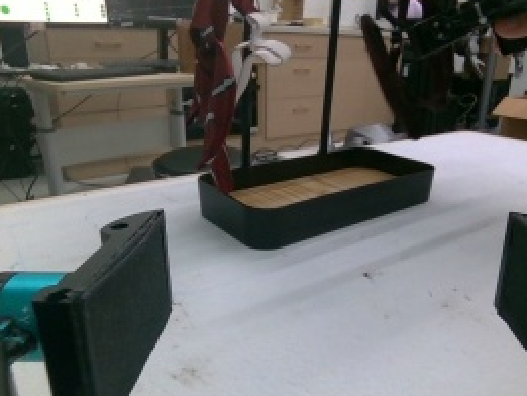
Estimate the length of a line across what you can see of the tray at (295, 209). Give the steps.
Actual span ≈ 19.5 cm
Opposite edges: (204, 217), (431, 177)
Apparent span = √((431 - 204)² + (217 - 177)²) = 230 px
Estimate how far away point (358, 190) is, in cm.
32.7
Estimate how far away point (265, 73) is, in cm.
304.4
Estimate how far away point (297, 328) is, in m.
0.22
